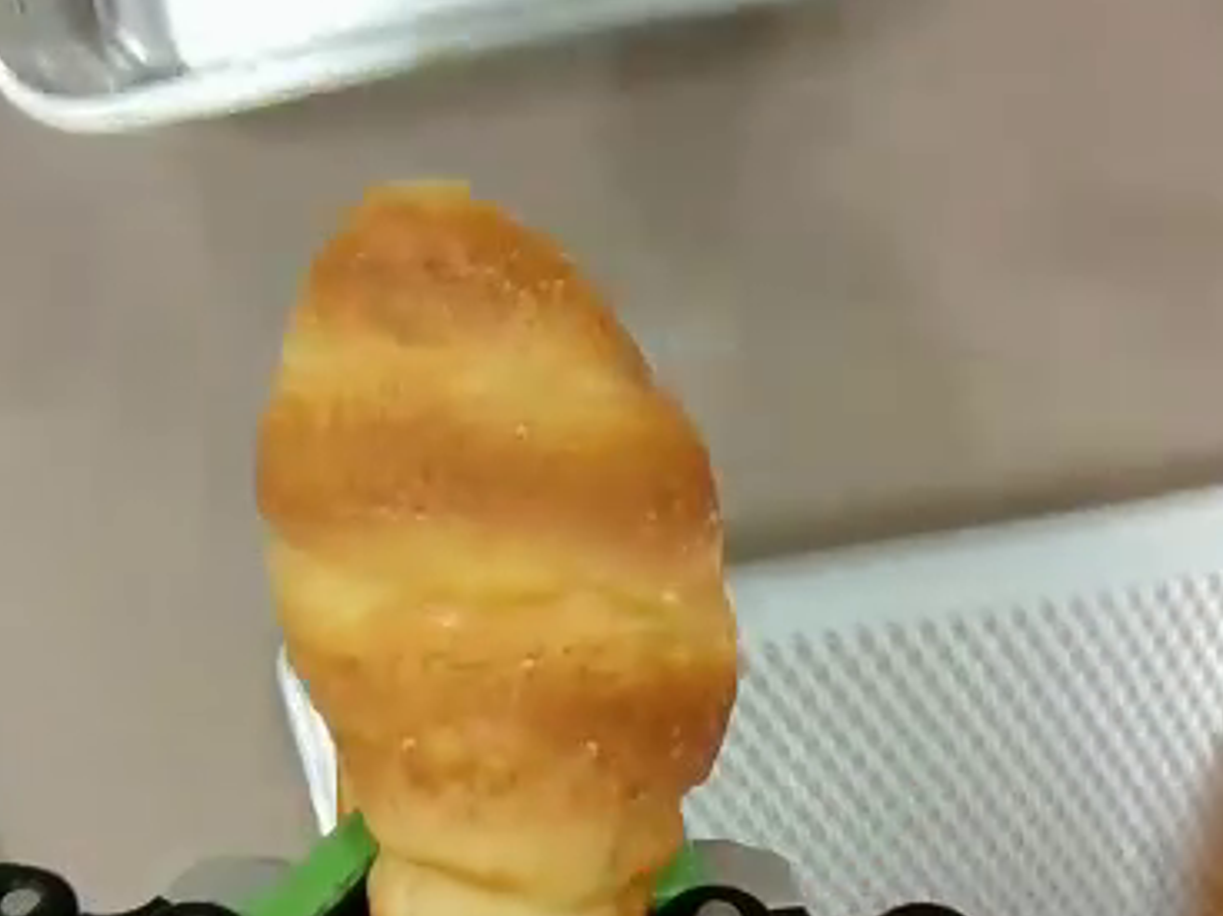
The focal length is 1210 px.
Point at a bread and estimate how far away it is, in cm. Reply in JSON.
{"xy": [494, 577], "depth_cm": 10.4}
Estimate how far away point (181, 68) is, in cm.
26.5
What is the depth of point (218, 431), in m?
0.295
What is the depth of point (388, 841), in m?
0.107
